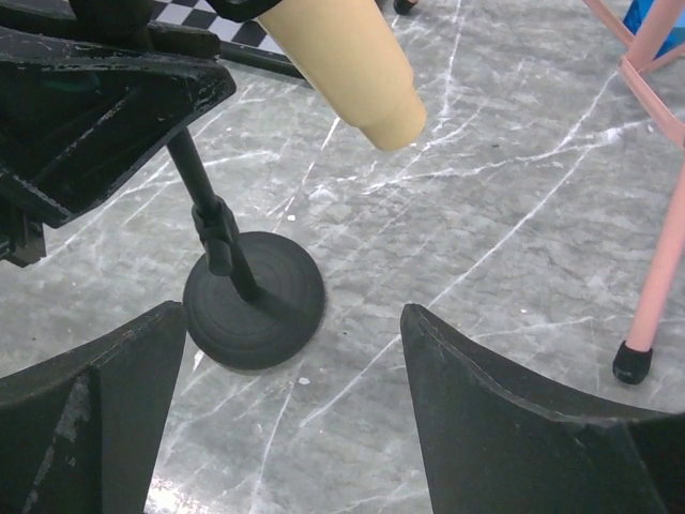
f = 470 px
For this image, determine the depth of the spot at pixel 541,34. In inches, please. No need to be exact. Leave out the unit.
18

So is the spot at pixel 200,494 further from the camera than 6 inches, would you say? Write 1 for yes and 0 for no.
1

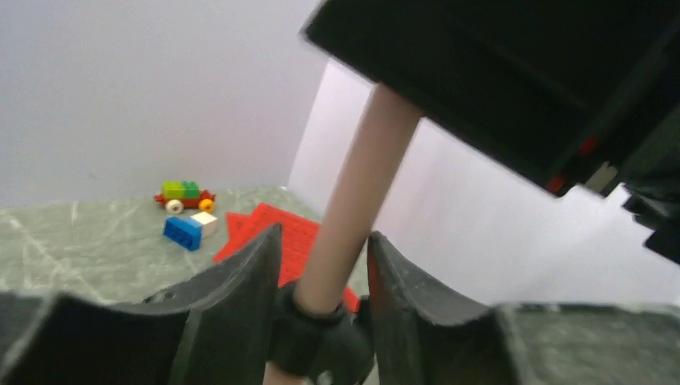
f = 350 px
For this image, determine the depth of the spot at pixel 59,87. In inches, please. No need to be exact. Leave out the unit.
20

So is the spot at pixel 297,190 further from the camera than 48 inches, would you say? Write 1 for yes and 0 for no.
0

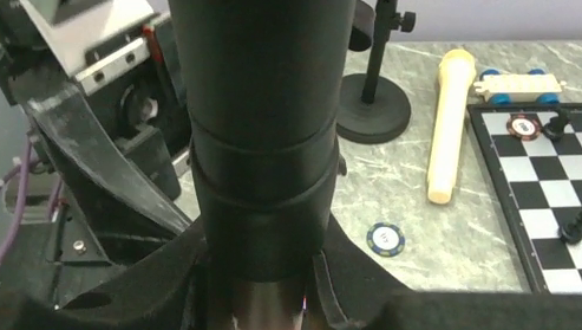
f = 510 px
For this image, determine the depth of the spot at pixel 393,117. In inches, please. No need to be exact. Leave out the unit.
25

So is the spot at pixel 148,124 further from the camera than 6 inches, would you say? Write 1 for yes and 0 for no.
1

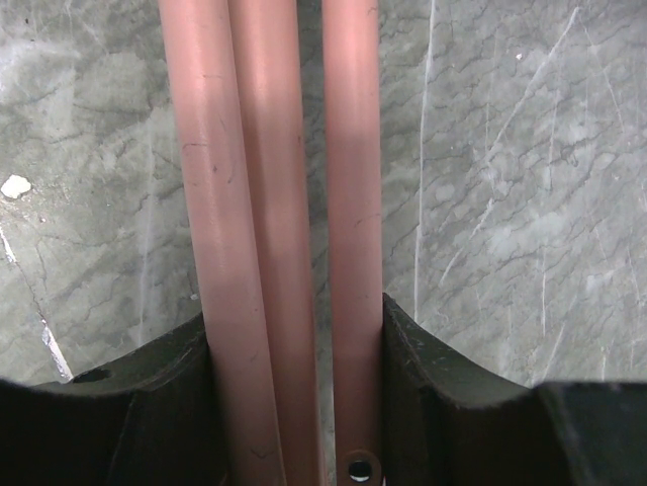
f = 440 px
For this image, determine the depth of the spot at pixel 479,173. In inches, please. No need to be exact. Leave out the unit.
8

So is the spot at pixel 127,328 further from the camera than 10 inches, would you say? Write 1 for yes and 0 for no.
0

